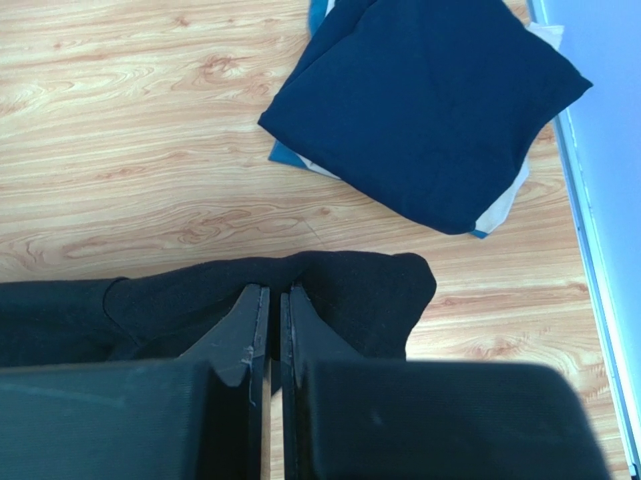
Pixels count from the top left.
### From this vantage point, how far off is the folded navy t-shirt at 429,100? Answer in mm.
~398 mm

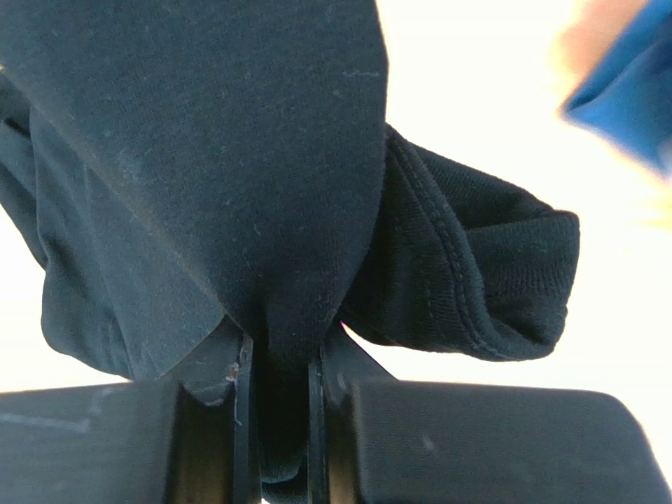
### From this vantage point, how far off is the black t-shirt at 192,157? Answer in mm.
~84 mm

